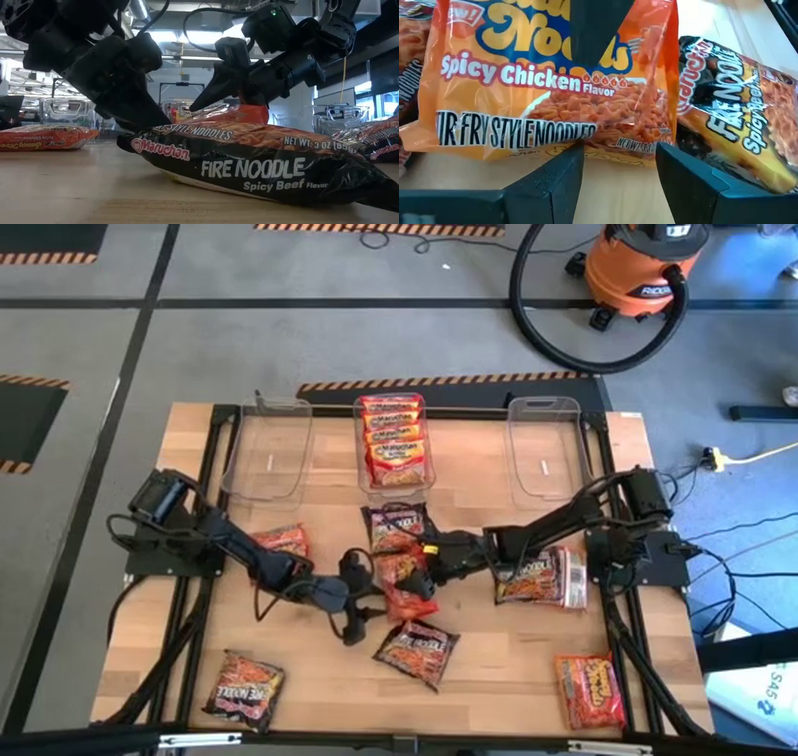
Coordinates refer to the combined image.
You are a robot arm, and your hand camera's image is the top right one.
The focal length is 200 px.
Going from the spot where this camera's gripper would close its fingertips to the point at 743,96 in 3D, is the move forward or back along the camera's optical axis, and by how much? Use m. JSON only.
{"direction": "forward", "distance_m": 0.032}

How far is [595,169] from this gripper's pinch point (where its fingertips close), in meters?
0.028

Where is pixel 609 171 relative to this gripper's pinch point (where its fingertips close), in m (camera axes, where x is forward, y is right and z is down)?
(0.019, -0.004, 0.018)

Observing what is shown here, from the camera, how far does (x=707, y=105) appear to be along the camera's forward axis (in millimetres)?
142

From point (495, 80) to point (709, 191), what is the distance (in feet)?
0.291

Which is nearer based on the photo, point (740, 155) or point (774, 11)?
point (740, 155)

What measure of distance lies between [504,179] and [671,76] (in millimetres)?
112

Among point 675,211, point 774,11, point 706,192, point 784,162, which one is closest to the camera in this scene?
point 706,192

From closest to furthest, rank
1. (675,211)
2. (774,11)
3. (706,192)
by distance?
(706,192) < (675,211) < (774,11)

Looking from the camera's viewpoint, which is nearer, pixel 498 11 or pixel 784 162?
pixel 498 11

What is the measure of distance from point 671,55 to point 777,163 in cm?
8.5

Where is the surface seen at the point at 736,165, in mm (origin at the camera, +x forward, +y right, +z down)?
(121, 82, 31)

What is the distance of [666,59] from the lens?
11.1cm

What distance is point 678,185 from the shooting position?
8.0 centimetres

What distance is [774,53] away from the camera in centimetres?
25.4

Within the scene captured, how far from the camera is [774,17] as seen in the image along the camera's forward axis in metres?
0.318

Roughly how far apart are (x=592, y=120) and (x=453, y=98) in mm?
57

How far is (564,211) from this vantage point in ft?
0.235

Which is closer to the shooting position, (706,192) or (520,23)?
(706,192)

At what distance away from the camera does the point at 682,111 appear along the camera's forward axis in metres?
0.145

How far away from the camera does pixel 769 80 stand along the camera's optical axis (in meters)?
0.151

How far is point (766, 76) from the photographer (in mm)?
154

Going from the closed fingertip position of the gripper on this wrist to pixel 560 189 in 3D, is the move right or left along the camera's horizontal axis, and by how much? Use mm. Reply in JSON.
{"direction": "left", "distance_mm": 23}

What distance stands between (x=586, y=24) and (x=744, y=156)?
0.377 ft

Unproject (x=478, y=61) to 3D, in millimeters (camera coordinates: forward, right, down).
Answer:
(83, -50, -22)

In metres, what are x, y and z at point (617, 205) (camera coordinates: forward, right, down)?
(0.119, 0.010, 0.054)

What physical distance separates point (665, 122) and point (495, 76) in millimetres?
85
